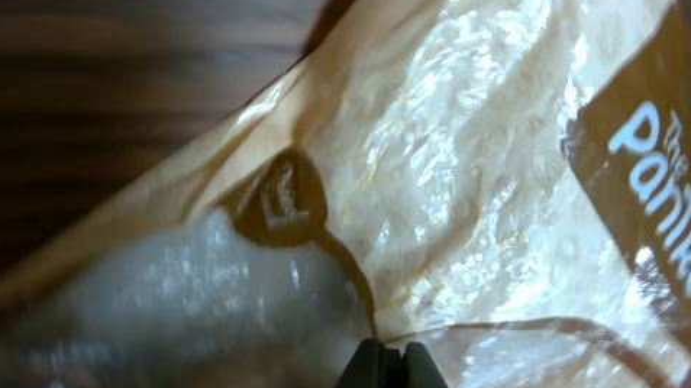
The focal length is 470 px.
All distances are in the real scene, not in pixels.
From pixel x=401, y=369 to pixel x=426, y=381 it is 1 cm.
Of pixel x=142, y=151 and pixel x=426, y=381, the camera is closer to pixel x=426, y=381.
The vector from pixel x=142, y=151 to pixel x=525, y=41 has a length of 9 cm.
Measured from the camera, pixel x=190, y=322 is 11 cm away.
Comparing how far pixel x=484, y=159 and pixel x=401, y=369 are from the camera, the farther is pixel x=484, y=159.
